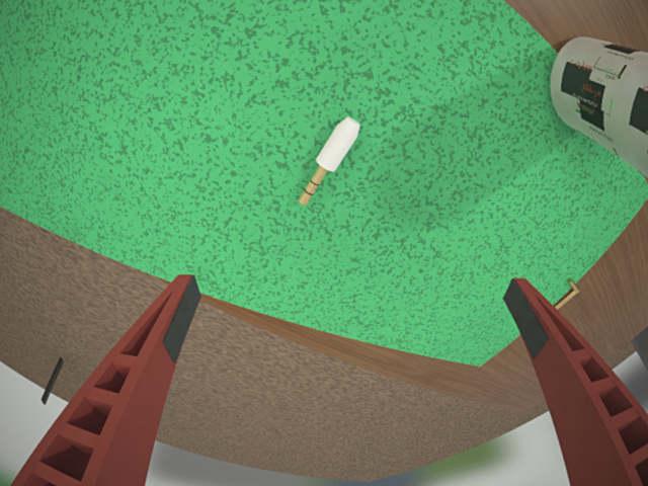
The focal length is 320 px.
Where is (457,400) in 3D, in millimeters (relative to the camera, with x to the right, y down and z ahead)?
(1139, 1347, 2334)

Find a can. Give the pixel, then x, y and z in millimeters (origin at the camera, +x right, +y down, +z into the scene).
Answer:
[604, 96], at (142, -74, 104)

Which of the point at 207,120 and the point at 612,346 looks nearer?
the point at 207,120

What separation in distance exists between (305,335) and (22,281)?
226.0cm

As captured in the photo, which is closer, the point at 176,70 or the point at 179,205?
the point at 176,70

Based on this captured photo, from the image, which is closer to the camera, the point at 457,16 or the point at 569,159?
the point at 457,16

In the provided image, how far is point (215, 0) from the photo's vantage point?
0.416 feet

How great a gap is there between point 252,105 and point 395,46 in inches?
3.39

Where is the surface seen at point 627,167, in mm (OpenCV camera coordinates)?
(265, -66, 182)

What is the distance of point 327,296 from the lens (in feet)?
0.857

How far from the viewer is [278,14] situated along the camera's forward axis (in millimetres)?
135

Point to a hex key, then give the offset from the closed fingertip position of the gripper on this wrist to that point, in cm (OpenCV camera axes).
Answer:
(569, 295), offset (26.0, 4.5, 19.4)

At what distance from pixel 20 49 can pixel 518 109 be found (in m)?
0.342

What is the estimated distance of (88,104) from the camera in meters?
0.154

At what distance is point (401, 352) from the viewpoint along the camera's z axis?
1.053ft

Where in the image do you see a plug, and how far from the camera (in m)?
(331, 155), 0.173 m

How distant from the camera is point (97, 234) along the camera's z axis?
217 mm

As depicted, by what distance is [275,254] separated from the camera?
23.3 centimetres

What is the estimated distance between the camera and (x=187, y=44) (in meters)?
0.140

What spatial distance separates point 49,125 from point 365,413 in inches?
107.15
